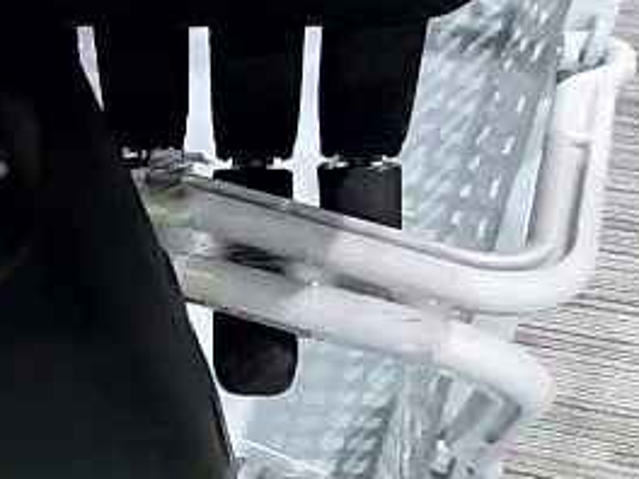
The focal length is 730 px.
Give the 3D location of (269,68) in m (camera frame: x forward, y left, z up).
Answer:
(0.121, 0.009, 0.028)

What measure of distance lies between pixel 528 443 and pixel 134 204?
0.645 meters

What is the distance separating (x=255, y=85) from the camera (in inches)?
4.97

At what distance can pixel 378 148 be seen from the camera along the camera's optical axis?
135mm

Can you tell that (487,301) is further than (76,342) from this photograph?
Yes

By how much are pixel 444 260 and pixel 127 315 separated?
0.146 feet

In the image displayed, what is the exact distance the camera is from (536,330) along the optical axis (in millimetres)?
704

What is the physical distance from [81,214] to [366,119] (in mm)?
75

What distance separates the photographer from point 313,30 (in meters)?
0.116

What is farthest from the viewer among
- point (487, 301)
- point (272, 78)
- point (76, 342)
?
point (272, 78)

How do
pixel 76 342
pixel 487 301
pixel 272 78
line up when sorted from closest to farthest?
pixel 76 342
pixel 487 301
pixel 272 78

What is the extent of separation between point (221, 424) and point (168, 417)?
0.053ft

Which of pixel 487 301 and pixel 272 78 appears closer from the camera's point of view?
pixel 487 301

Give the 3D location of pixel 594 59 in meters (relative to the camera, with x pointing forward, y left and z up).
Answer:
(0.130, -0.045, 0.030)

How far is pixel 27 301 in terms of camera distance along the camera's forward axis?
61 millimetres

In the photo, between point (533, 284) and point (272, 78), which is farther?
point (272, 78)

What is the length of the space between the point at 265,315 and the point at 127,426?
0.096 ft

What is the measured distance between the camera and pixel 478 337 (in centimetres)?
10.7

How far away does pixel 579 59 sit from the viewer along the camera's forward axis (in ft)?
0.430

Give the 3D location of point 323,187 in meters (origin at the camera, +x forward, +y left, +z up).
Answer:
(0.143, 0.000, 0.010)

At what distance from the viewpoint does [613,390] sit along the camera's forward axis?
2.252ft

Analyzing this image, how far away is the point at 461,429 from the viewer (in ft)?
0.505
